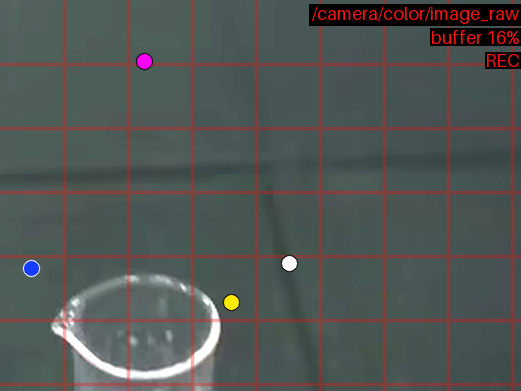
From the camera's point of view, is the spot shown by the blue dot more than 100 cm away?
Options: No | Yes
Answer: No
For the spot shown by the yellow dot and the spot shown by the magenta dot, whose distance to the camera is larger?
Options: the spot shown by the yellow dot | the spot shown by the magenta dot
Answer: the spot shown by the magenta dot
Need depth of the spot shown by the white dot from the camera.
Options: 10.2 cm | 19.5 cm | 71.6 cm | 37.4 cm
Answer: 71.6 cm
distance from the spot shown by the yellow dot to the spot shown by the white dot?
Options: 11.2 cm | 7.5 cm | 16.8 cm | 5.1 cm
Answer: 5.1 cm
